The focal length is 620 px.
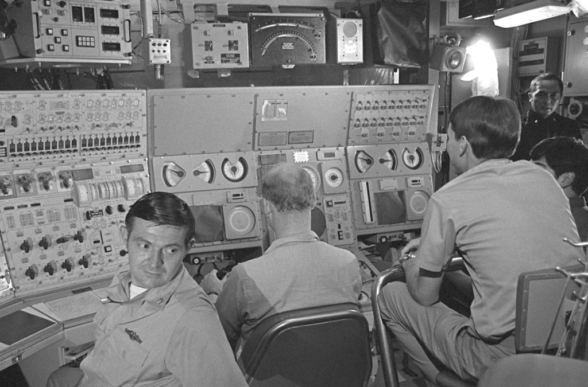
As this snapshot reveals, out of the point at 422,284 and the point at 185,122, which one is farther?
the point at 185,122

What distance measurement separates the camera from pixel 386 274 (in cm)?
260

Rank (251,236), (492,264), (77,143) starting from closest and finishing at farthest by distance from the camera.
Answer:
(492,264) < (77,143) < (251,236)

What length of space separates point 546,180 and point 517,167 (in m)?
0.12

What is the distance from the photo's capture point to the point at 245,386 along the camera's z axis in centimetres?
178

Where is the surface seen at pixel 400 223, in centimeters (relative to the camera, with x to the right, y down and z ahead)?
(90, 26, 538)

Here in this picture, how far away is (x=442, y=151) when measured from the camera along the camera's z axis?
19.6ft

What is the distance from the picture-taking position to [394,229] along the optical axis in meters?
5.36

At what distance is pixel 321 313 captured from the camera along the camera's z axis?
7.17ft

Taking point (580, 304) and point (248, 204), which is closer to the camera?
point (580, 304)

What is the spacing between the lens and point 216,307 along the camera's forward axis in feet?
8.54

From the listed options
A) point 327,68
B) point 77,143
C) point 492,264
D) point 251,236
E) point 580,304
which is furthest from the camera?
point 327,68

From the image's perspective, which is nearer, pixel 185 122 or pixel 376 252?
pixel 185 122

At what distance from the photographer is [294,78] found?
607 cm

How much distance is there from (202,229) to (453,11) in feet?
16.0

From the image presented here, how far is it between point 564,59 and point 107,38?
5470 mm

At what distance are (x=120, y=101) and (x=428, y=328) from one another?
2.52 metres

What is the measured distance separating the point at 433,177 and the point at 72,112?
333 cm

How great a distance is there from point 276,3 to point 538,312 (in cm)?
403

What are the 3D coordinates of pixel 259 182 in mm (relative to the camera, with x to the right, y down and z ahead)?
(-269, -88, 4814)

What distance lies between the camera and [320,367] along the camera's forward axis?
229 cm

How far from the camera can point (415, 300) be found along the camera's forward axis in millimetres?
2662

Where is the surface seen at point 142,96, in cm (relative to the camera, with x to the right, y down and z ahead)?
(-103, -66, 417)
